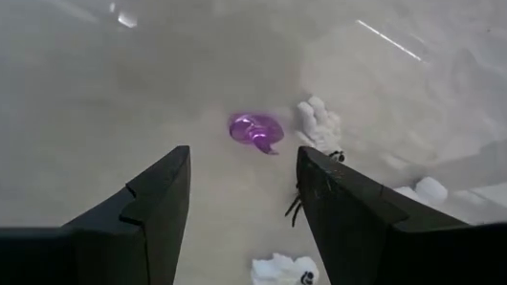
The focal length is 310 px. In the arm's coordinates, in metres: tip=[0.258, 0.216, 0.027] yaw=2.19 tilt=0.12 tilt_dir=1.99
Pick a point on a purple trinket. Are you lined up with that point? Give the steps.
Purple trinket: pixel (254, 130)
Going straight down, the gripper lands at: (238, 128)
Gap right in the image ≈ 0.007 m
Gap up in the image ≈ -0.002 m
Image right, in the arm's axes = (cos(yaw), sin(yaw)) = (cos(2.19), sin(2.19)) = (-0.580, 0.814)
Image up, in the arm's axes = (-sin(yaw), cos(yaw)) = (-0.814, -0.580)
Move = gap right * image right + gap up * image up = 0.007 * (-0.580, 0.814) + (-0.002) * (-0.814, -0.580) = (-0.002, 0.007) m
New position = tip + move = (0.258, 0.216) + (-0.002, 0.007) = (0.256, 0.223) m
Length of the move = sqrt((-0.002)^2 + 0.007^2) = 0.007 m
Lined up (within 0.02 m)? 0.007 < 0.02, so yes
